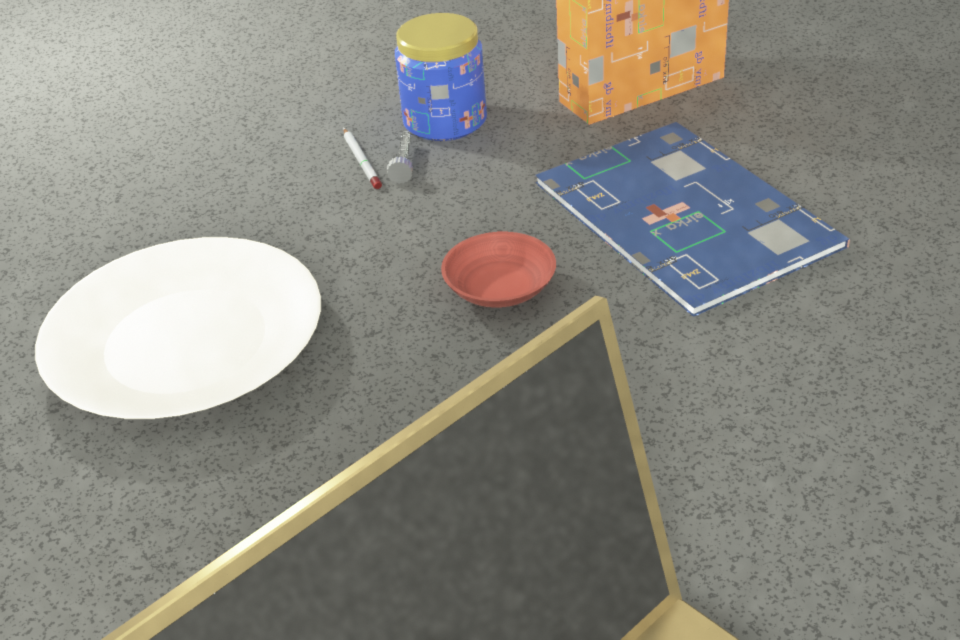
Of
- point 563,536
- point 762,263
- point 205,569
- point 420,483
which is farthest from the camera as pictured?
point 762,263

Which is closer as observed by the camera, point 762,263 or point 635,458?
point 635,458

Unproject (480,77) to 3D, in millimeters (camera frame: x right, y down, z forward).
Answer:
(0, -234, 1175)

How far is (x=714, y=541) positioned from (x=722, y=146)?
48.5 centimetres

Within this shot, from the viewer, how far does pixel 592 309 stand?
645 mm

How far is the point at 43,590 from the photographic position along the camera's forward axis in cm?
79.4

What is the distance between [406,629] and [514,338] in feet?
1.276

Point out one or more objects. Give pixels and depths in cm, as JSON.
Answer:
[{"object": "bowl", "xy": [498, 268], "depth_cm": 102.3}, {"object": "plate", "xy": [177, 328], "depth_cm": 98.9}]

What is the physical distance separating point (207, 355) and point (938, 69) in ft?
2.588

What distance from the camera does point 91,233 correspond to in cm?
111.2

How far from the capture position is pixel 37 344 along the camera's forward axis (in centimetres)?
95.4

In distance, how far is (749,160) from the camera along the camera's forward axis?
1.133m

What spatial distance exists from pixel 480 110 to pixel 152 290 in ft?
1.212

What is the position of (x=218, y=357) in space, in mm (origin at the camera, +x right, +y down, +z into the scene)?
(-206, 29, 958)

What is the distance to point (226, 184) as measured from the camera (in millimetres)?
1161

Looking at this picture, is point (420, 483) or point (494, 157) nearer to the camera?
point (420, 483)

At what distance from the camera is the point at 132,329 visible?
0.992 metres

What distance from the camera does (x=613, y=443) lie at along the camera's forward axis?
2.213 feet
